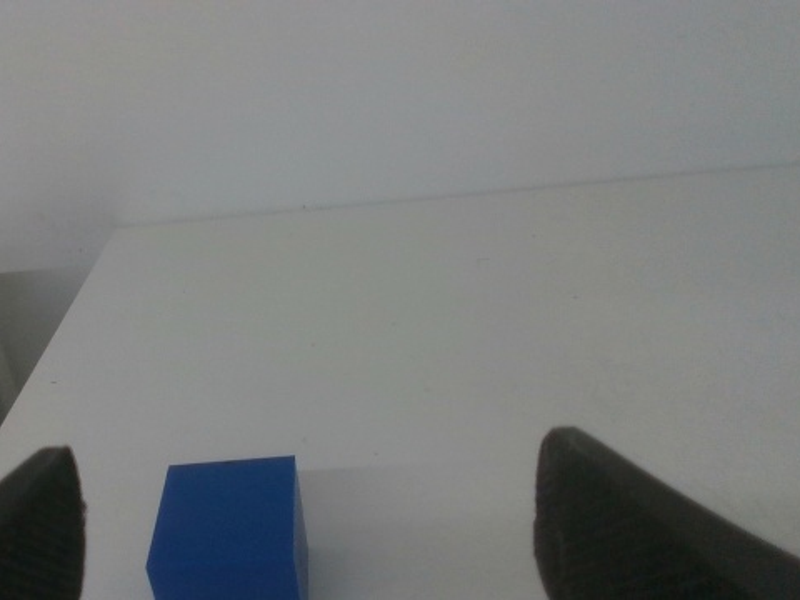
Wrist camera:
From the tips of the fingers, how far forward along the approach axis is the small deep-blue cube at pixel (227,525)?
Roughly 4.8 in ahead of the tips.
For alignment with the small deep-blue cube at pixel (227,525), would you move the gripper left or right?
Confirmed: left.
